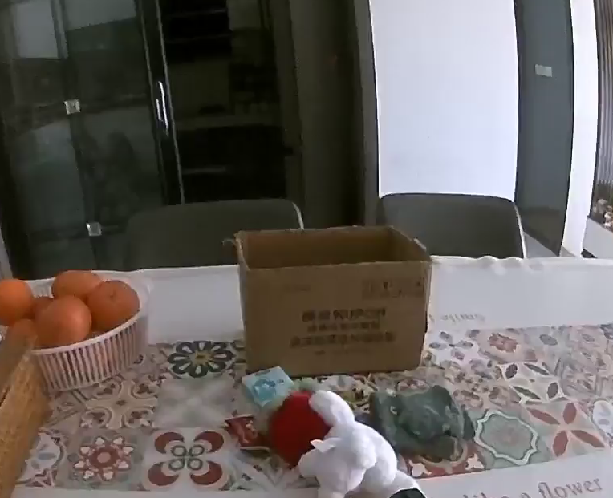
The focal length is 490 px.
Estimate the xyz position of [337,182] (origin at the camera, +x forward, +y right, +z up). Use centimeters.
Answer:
(204.4, 13.4, 27.6)

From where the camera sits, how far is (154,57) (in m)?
1.66

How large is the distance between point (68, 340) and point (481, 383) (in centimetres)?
53.9

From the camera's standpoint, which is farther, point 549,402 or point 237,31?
point 237,31

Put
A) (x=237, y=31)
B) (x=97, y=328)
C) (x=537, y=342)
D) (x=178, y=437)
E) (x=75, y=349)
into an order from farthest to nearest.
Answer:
(x=237, y=31), (x=537, y=342), (x=97, y=328), (x=75, y=349), (x=178, y=437)

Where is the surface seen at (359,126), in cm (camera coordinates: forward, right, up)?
(179.6, 20.9, 45.5)

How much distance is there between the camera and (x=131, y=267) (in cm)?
96.7

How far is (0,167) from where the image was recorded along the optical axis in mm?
1701

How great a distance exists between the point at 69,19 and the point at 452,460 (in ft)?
6.02

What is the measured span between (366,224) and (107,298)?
1.38m

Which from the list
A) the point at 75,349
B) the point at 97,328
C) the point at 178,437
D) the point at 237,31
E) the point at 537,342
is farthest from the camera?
the point at 237,31

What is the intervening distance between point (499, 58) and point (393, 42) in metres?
0.43

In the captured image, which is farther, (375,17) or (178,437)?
(375,17)

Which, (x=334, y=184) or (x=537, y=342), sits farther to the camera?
(x=334, y=184)

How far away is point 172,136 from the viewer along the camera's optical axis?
177.1 centimetres

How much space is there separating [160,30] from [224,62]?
0.29 m

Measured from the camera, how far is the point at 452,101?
1.76 metres

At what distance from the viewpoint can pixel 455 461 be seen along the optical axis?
481mm

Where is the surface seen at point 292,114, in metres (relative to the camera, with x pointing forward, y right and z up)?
(1.940, -0.035, 0.541)

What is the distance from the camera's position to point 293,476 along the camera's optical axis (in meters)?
0.46

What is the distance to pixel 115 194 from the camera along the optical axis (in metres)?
1.82

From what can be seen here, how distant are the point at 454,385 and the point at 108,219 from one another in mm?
1605

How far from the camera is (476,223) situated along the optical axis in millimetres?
1098
